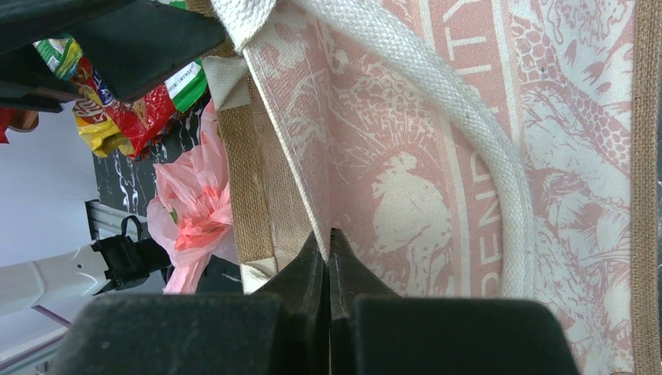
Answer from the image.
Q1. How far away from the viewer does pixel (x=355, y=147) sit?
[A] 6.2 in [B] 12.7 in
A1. [A]

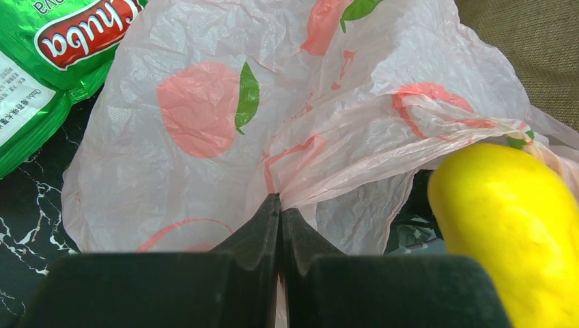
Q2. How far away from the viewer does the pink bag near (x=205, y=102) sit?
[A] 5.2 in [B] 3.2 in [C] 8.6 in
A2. [C]

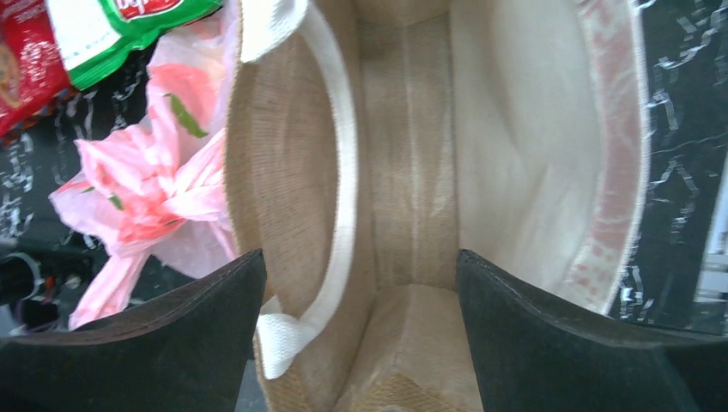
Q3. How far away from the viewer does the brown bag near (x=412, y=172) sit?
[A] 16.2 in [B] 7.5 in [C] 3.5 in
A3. [A]

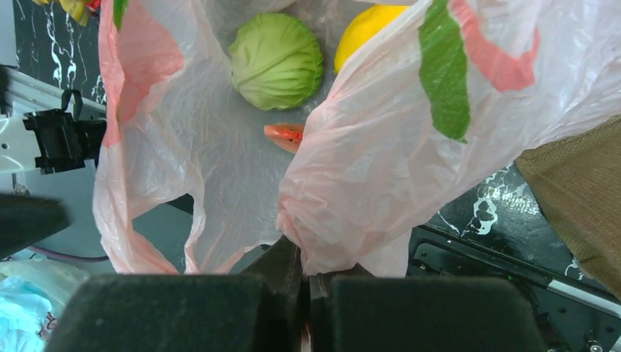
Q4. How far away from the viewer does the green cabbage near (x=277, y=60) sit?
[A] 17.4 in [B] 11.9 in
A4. [B]

